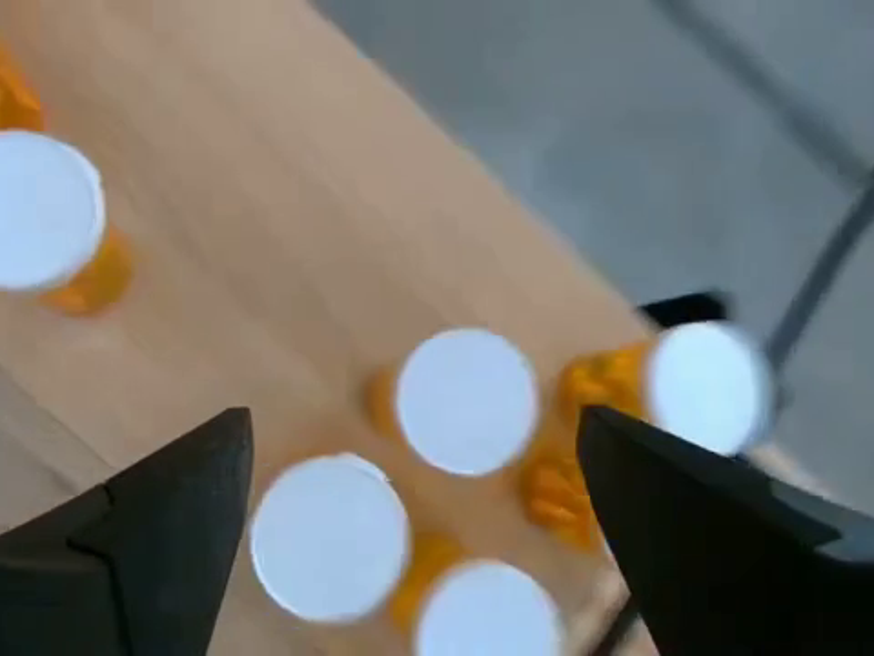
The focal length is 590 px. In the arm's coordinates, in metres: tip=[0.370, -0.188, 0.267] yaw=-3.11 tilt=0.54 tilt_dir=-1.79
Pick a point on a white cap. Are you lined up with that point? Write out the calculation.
White cap: at (330, 525)
Spot straight below the gripper: (347, 426)
Error right in the picture ≈ -0.012 m
Error up in the picture ≈ -0.027 m
Picture right, in the arm's axes = (cos(yaw), sin(yaw)) = (cos(-3.11), sin(-3.11)) = (-1.000, -0.032)
Picture up, in the arm's axes = (-sin(yaw), cos(yaw)) = (0.032, -1.000)
Move = error right * picture right + error up * picture up = -0.012 * (-1.000, -0.032) + (-0.027) * (0.032, -1.000) = (0.011, 0.027) m
New position = tip + move = (0.370, -0.188) + (0.011, 0.027) = (0.381, -0.161) m
Length of the move = sqrt(0.011^2 + 0.027^2) = 0.029 m
Lined up (within 0.02 m)? 0.029 >= 0.02, so no
